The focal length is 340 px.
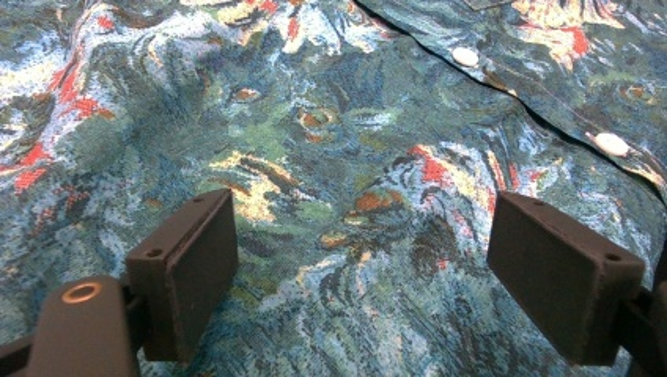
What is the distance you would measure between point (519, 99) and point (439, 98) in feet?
0.134

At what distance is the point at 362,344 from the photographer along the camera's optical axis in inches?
3.77

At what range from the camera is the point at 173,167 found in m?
0.116

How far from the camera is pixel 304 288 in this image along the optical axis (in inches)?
4.01

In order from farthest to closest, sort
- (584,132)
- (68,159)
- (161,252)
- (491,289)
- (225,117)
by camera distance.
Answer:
(584,132), (225,117), (491,289), (68,159), (161,252)

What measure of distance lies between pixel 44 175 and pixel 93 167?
0.011 metres

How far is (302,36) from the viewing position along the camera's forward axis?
162mm

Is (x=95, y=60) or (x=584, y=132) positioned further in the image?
(x=584, y=132)

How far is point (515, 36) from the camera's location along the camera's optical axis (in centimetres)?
19.2

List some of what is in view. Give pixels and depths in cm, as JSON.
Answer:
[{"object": "fabric", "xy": [354, 118], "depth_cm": 14.2}]

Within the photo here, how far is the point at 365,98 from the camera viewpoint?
14.9 cm

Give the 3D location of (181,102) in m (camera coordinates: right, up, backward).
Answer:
(-0.055, 0.031, -0.124)

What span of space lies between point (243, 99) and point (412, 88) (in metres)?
0.076

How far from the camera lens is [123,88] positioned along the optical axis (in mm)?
107

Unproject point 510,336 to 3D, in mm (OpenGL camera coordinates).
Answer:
(53, -45, -102)

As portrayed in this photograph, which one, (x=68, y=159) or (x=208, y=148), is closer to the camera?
(x=68, y=159)

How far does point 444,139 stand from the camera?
143 millimetres

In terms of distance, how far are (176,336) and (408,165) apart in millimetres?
98
